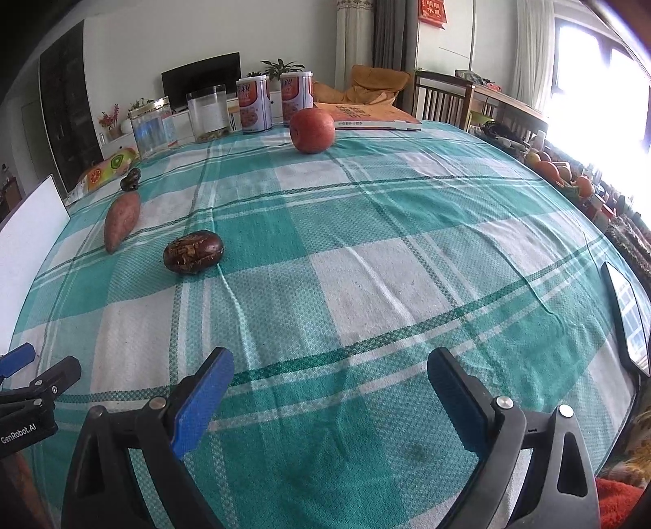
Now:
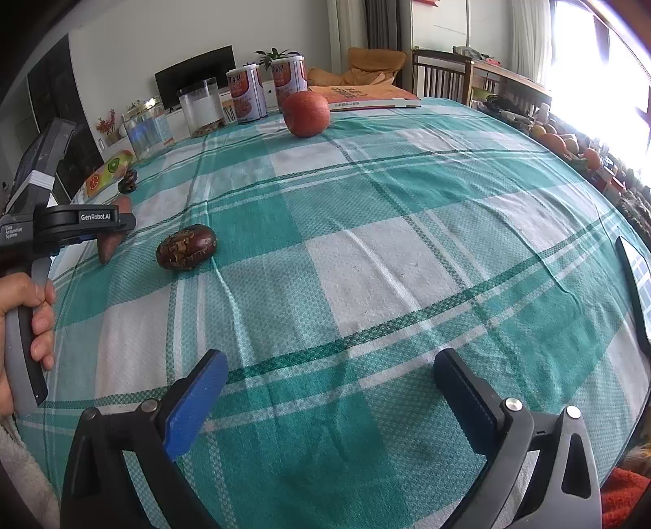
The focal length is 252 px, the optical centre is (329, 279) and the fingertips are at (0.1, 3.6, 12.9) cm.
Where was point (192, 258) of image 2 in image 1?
[200, 262]
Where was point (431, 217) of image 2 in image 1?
[427, 239]
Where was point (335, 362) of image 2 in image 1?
[337, 369]
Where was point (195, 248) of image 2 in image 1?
[203, 253]
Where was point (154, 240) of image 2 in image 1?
[157, 241]
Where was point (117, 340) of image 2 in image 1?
[117, 337]
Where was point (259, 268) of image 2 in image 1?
[265, 278]
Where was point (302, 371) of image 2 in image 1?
[305, 376]
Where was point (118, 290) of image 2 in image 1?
[119, 287]
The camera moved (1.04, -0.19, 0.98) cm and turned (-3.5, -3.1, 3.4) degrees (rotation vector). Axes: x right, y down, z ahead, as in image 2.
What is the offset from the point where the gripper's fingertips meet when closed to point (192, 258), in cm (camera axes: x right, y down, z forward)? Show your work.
Same point in image 1: (200, 262)
Lens distortion: too large to triangulate
Depth ≈ 15.0 cm
Right of the camera ≈ -9.1 cm
Down from the camera ≈ -1.4 cm
Offset = (right, down, depth) - fingertips = (-9.1, -1.4, 15.0) - (0.1, 3.6, 12.9) = (-9.2, -5.0, 2.1) cm
If I closed now, would that point be between the fingertips? no
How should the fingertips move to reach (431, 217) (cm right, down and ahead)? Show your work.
Same point in image 1: (427, 239)
Lens distortion: too large to triangulate
Depth ≈ 17.8 cm
Right of the camera ≈ 7.9 cm
Down from the camera ≈ -4.8 cm
Offset = (right, down, depth) - fingertips = (7.9, -4.8, 17.8) - (0.1, 3.6, 12.9) = (7.8, -8.4, 4.9) cm
If I closed now, would that point be between the fingertips? no
